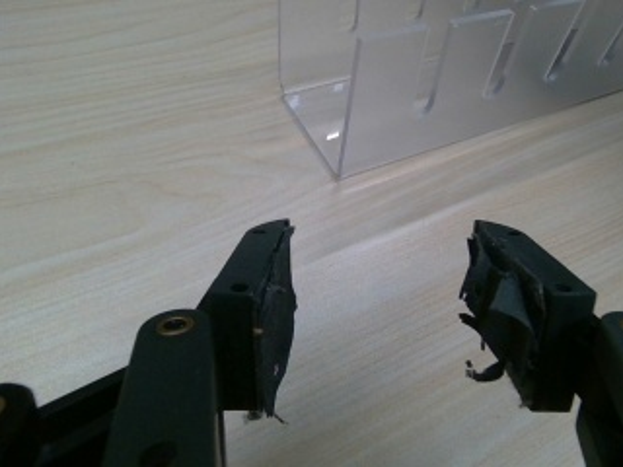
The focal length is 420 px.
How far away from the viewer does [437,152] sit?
21.2 cm

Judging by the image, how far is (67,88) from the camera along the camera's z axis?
0.227m

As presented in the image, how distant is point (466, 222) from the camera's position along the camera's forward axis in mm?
189

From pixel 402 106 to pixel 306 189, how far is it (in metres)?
0.056

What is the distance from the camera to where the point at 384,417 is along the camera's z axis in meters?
0.140

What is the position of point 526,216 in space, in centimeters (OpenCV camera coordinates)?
(10.2, -0.8, 19.2)

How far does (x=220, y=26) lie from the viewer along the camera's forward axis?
0.874ft

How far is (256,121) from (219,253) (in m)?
0.080

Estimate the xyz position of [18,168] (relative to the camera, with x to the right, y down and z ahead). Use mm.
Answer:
(-127, -28, 195)

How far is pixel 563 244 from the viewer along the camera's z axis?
184 mm

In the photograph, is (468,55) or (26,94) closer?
(468,55)

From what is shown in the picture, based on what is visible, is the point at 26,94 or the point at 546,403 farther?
the point at 26,94

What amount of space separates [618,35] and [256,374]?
235mm

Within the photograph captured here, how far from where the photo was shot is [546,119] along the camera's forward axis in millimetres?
233

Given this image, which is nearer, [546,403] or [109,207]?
[546,403]

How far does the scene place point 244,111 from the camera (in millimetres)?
223

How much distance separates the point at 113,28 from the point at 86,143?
0.097 meters

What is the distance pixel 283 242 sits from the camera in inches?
3.73

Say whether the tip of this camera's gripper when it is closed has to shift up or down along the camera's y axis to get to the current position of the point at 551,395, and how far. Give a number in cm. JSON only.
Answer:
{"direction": "down", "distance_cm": 2.3}

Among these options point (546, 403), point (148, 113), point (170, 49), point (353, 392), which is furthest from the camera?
point (170, 49)

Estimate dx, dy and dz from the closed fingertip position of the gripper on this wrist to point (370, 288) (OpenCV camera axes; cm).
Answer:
(0.5, 1.5, 5.5)

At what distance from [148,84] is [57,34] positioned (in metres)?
0.072

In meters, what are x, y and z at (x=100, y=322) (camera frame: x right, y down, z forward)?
(-0.074, 0.031, 0.156)

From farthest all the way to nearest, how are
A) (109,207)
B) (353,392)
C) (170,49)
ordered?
(170,49) → (109,207) → (353,392)

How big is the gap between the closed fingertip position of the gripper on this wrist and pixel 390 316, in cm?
5.6

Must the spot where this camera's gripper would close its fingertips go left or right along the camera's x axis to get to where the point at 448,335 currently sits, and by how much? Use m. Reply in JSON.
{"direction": "right", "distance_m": 0.033}

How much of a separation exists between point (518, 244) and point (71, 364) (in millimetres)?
144
